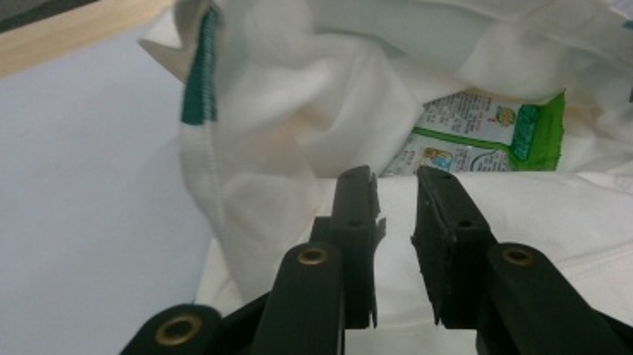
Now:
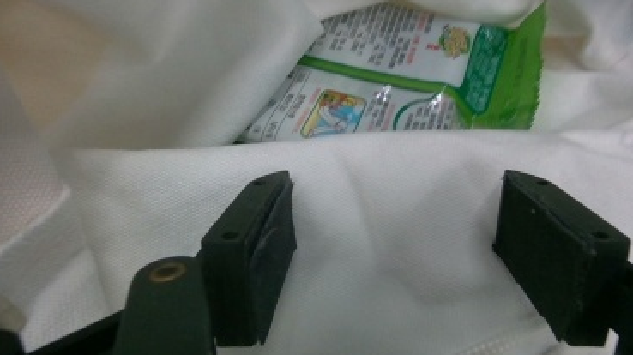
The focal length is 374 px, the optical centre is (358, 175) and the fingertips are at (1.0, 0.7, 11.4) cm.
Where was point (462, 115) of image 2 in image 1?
[512, 162]
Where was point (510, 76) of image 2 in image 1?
[542, 137]
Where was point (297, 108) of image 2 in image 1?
[411, 159]
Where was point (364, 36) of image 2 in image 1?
[447, 113]
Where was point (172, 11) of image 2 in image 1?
[342, 103]
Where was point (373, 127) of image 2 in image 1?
[458, 170]
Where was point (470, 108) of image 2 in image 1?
[517, 158]
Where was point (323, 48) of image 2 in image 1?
[422, 121]
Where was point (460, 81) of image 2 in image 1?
[510, 141]
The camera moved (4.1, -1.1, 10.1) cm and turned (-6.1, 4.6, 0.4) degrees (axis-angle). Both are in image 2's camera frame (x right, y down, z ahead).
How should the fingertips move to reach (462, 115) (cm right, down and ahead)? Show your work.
In image 1: (512, 162)
Lens distortion: small, but the parallax is too slight for a reliable depth
Depth ~ 16.4 cm
Right of the camera = (x - centre x) * depth / focal length = (462 - 358) * 16.4 / 374 = 4.6 cm
Down from the camera = (y - centre y) * depth / focal length = (115 - 175) * 16.4 / 374 = -2.6 cm
Offset = (right, down, depth) - fingertips = (4.6, -2.6, 16.4) - (1.0, 0.7, 11.4) = (3.6, -3.3, 5.0) cm
Would closing now pinch that exact spot? no
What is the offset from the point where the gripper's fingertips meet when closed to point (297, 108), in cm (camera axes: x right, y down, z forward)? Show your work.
In image 1: (411, 159)
Lens distortion: small
Corrected for the turn = (411, 159) rotated by (6.1, -4.6, -0.4) degrees = (381, 119)
Shift in x = 381 - 297 = 84 px
Pixels from centre = 381 - 358 = 23 px
Depth = (focal length * move right - pixels from centre * move ahead) / shift = (374 * 4.1 - 23 * 10.1) / 84 = (1533.4 - 232.3) / 84 = 1301.1 / 84 = 15.5 cm
Right of the camera = (x - centre x) * depth / focal length = (297 - 358) * 15.5 / 374 = -2.5 cm
Down from the camera = (y - centre y) * depth / focal length = (108 - 175) * 15.5 / 374 = -2.8 cm
Offset = (right, down, depth) - fingertips = (-2.5, -2.8, 15.5) - (1.0, 0.7, 11.4) = (-3.5, -3.5, 4.1) cm
Would closing now pinch that exact spot? no
